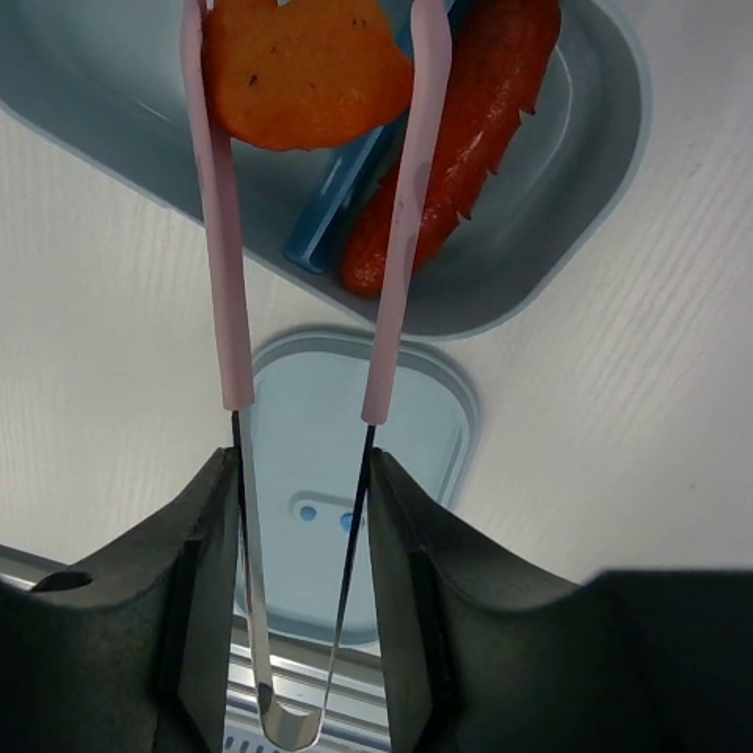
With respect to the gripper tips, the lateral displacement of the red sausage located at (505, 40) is 5.2 centimeters to the right.
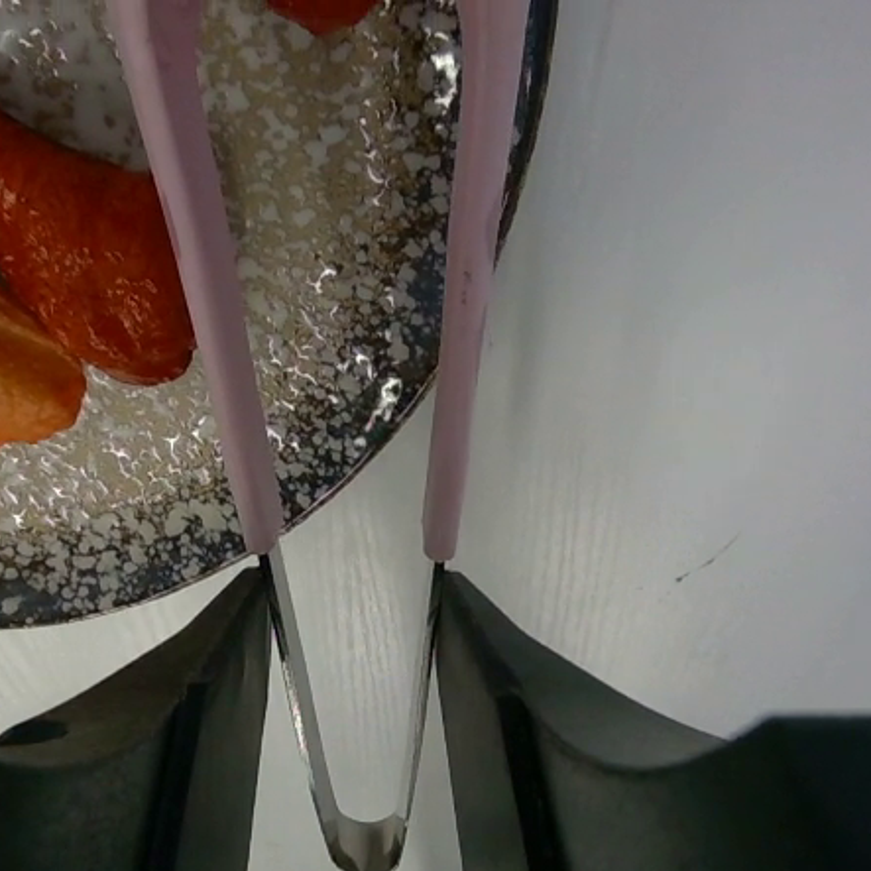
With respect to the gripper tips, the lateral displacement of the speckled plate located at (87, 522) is 6.9 centimeters to the left.
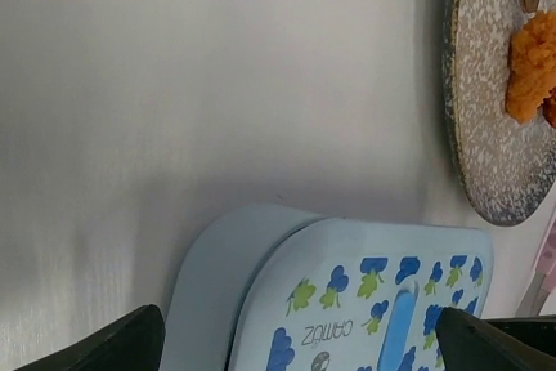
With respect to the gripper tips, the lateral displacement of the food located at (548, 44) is 15.3 centimeters to the right.
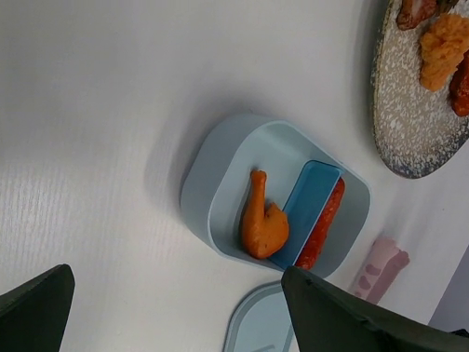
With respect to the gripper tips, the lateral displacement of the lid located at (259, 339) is 8.2 centimeters to the right.
